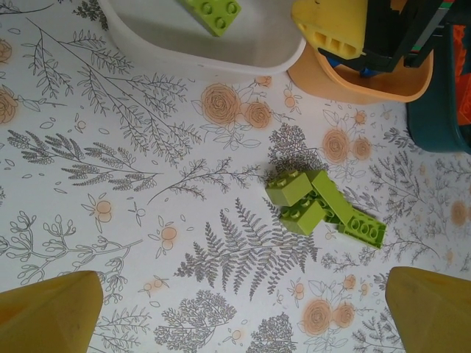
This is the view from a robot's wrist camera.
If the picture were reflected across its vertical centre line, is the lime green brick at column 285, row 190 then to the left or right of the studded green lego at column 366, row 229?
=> Right.
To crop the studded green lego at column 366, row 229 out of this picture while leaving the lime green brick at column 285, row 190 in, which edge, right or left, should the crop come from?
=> Right.
